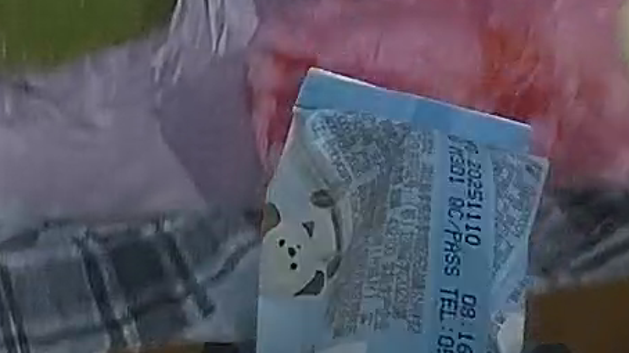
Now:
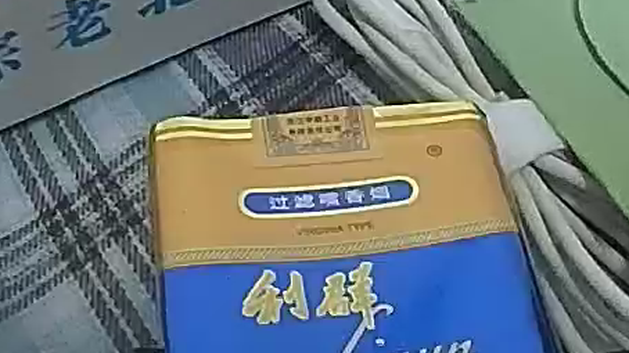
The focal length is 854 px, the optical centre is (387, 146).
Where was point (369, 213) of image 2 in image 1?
out of view
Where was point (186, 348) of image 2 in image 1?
out of view
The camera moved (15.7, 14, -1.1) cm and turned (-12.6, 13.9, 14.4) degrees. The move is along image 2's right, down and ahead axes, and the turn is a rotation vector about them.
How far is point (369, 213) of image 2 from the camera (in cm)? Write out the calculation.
Same point in image 1: out of view, so can't triangulate
Estimated depth: about 12.3 cm
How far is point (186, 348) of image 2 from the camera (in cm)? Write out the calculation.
Same point in image 1: out of view, so can't triangulate
Estimated depth: about 10.5 cm
